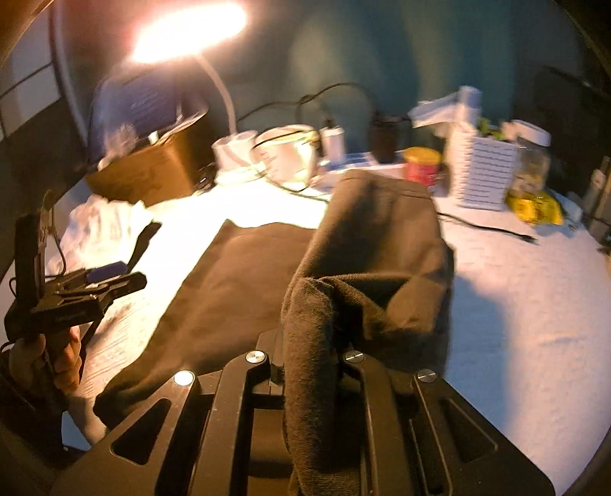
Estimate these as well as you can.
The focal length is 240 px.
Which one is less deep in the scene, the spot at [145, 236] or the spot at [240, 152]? spot at [145, 236]
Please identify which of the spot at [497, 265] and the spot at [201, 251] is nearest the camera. spot at [497, 265]
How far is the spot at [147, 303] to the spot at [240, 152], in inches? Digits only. 12.3
